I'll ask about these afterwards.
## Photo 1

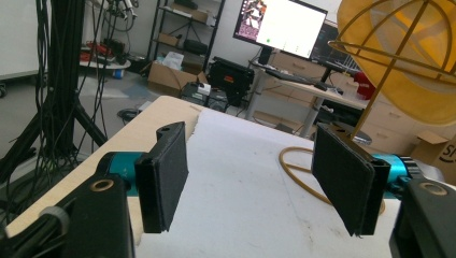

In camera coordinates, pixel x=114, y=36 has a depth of 2.98 m.
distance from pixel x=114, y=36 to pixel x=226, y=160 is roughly 3.29 m
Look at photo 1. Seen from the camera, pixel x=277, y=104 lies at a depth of 2.08 m.
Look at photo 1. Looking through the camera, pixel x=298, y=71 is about 2.64 m away.
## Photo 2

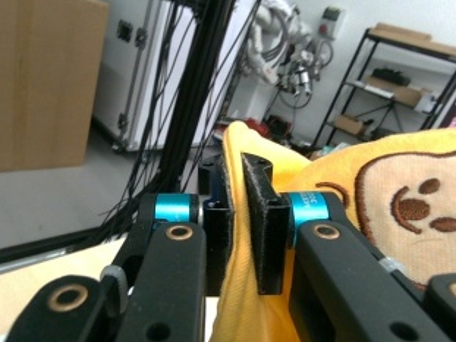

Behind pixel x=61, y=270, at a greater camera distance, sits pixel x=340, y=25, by 2.68 m.
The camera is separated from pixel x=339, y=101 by 3.17 m.
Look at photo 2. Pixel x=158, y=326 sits 0.05 m from the camera.
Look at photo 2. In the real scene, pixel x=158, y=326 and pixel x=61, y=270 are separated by 0.42 m, point to point.
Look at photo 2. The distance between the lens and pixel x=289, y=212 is 0.08 m.
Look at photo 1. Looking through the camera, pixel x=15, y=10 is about 1.64 m away.
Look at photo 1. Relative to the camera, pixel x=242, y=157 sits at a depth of 0.33 m.
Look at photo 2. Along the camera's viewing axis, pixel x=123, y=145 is 1.98 m out.
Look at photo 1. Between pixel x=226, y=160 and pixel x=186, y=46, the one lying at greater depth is pixel x=186, y=46.
